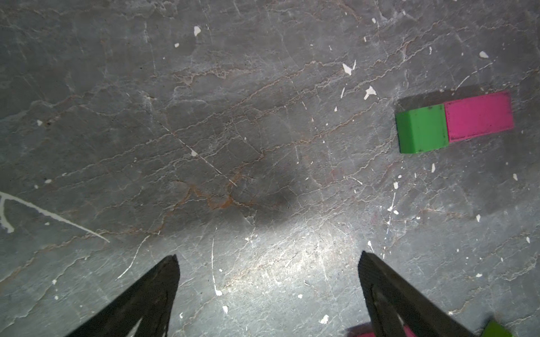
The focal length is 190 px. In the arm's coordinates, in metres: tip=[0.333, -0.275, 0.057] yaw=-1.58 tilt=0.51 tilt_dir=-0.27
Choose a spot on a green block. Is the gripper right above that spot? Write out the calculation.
Green block: pixel (422, 131)
Spot straight below the gripper: (260, 236)
Gap right in the image ~ 0.116 m
Gap up in the image ~ 0.071 m
Image right, in the arm's axes = (cos(yaw), sin(yaw)) = (cos(-1.58), sin(-1.58)) = (-0.009, -1.000)
Image up, in the arm's axes = (-sin(yaw), cos(yaw)) = (1.000, -0.009)
Move = gap right * image right + gap up * image up = 0.116 * (-0.009, -1.000) + 0.071 * (1.000, -0.009) = (0.070, -0.117) m
New position = tip + move = (0.333, -0.275) + (0.070, -0.117) = (0.403, -0.392) m
Distance to move = sqrt(0.070**2 + (-0.117)**2) = 0.136 m
Lined up (within 0.02 m)? 0.136 >= 0.02, so no
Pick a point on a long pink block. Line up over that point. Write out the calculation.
Long pink block: pixel (477, 116)
Spot straight below the gripper: (260, 236)
Gap right in the image ~ 0.163 m
Gap up in the image ~ 0.083 m
Image right, in the arm's axes = (cos(yaw), sin(yaw)) = (cos(-1.58), sin(-1.58)) = (-0.009, -1.000)
Image up, in the arm's axes = (-sin(yaw), cos(yaw)) = (1.000, -0.009)
Move = gap right * image right + gap up * image up = 0.163 * (-0.009, -1.000) + 0.083 * (1.000, -0.009) = (0.082, -0.164) m
New position = tip + move = (0.333, -0.275) + (0.082, -0.164) = (0.415, -0.439) m
Distance to move = sqrt(0.082**2 + (-0.164)**2) = 0.183 m
Lined up before the move (within 0.02 m)? 0.183 >= 0.02, so no
